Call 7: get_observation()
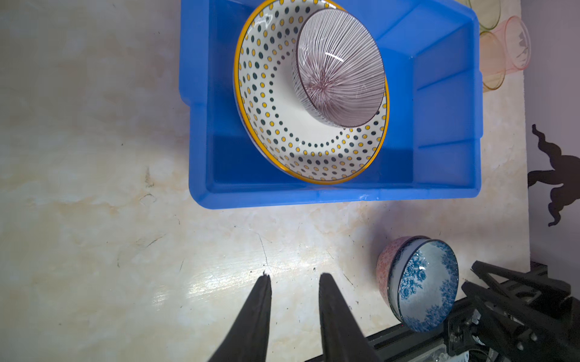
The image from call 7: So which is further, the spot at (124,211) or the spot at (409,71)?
spot at (409,71)
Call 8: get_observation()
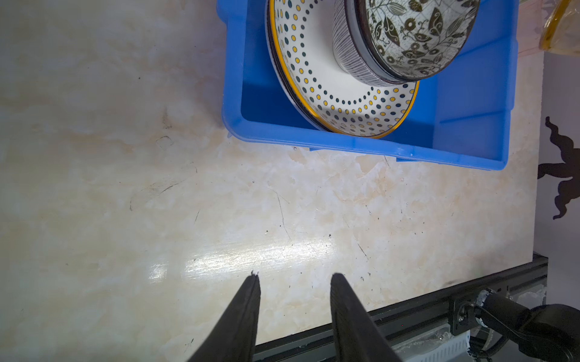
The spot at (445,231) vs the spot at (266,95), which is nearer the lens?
spot at (266,95)
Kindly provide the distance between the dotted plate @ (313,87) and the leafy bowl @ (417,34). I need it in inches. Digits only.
4.6
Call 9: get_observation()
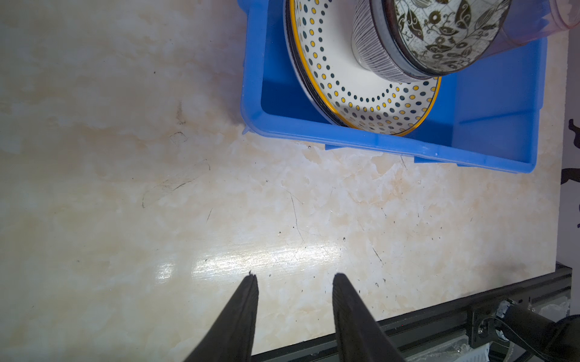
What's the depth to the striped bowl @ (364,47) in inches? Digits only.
7.2
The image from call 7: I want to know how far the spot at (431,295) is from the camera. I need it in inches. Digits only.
12.3
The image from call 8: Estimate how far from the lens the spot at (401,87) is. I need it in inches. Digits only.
10.4
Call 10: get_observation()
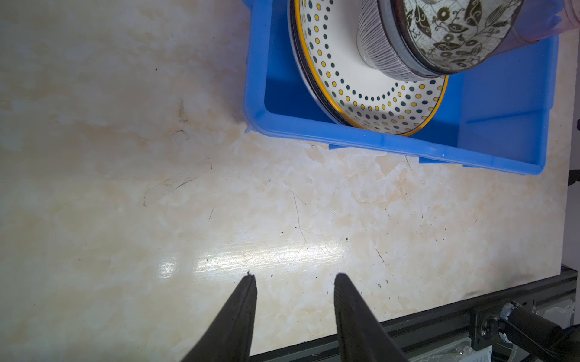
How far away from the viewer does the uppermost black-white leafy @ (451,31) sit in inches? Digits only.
7.6
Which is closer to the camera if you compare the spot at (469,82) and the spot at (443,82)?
spot at (443,82)
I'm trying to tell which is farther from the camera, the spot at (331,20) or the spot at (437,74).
spot at (331,20)
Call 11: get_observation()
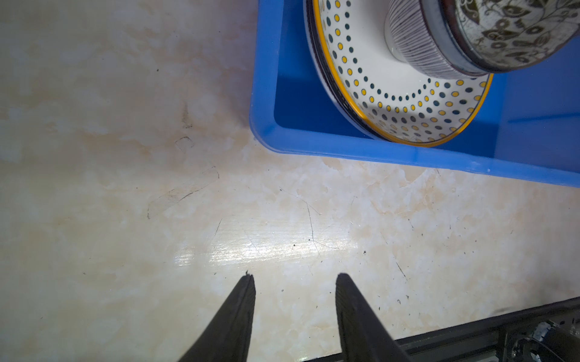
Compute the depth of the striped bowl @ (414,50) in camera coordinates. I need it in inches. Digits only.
5.8
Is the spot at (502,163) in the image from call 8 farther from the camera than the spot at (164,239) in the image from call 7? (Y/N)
Y.
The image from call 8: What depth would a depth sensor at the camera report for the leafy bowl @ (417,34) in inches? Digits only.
8.3
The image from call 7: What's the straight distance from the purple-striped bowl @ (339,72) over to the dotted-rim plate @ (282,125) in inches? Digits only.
3.8
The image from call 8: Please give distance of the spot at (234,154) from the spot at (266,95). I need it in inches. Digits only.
2.9
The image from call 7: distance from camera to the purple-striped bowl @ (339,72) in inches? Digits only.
9.9
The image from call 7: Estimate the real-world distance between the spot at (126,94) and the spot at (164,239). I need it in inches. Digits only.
6.0
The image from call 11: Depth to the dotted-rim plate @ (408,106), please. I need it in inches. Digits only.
8.0
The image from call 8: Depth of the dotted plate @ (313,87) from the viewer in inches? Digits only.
8.8
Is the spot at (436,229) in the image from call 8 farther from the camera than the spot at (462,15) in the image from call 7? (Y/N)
Y.
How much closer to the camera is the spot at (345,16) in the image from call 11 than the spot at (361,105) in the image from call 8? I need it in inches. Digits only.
3.2
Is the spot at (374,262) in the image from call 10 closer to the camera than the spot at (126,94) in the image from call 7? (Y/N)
N.
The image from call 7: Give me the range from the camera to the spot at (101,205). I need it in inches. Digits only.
8.2
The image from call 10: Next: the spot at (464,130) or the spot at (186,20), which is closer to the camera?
spot at (186,20)
